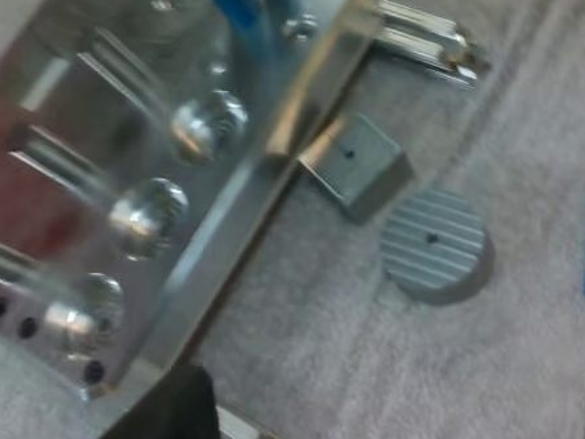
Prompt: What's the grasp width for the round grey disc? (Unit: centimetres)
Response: 5.4

